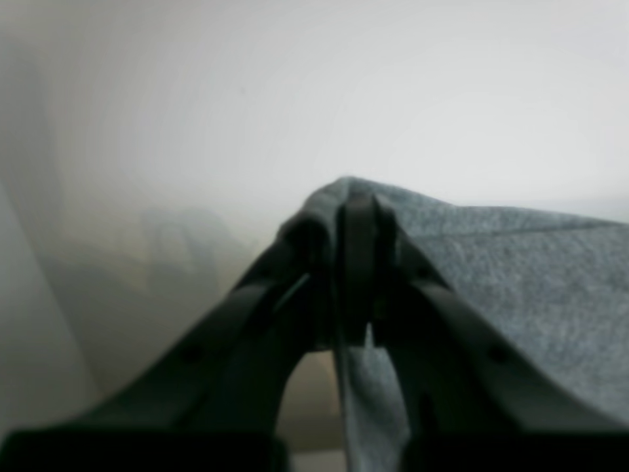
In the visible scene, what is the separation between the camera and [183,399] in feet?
0.183

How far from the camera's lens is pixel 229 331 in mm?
70

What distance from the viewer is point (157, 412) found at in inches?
2.10

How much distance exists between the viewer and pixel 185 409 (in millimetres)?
54
